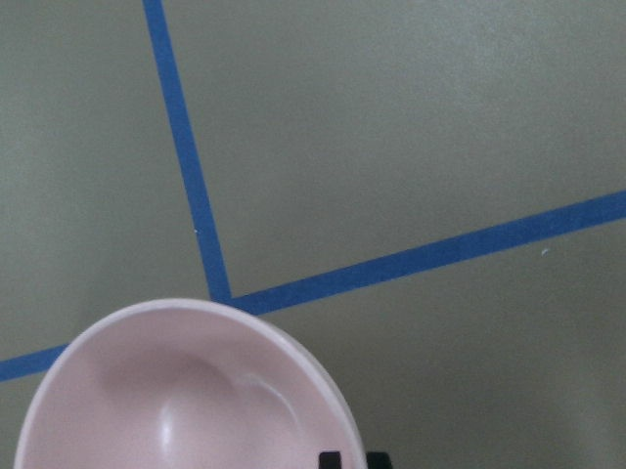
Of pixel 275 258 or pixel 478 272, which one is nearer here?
pixel 478 272

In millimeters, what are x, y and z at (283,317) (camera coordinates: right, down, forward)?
(-13, 36, 193)

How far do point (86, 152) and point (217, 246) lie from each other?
0.086 metres

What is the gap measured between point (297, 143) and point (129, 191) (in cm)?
8.6

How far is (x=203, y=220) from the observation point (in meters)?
0.206

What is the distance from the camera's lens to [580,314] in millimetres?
166

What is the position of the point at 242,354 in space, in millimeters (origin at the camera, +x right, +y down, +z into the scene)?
(-28, 48, 178)

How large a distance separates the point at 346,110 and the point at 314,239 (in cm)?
5.7

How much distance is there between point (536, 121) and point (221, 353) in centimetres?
15.3

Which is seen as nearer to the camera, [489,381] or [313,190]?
[489,381]

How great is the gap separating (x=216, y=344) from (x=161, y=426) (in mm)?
45

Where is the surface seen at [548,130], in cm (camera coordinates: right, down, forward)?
(9.1, -4.0, 17.5)

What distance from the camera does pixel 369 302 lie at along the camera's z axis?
185 mm

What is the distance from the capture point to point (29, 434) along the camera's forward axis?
0.161 metres

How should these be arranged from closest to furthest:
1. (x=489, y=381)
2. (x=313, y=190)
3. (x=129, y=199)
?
(x=489, y=381)
(x=313, y=190)
(x=129, y=199)

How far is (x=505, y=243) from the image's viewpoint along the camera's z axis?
0.175 metres

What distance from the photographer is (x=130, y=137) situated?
219 mm

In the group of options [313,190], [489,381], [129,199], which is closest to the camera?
[489,381]

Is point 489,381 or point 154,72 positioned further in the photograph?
point 154,72

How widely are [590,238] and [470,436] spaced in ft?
0.285

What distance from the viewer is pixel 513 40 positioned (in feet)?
0.594

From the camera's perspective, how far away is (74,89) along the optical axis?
0.230m

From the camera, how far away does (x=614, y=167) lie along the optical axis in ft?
0.551
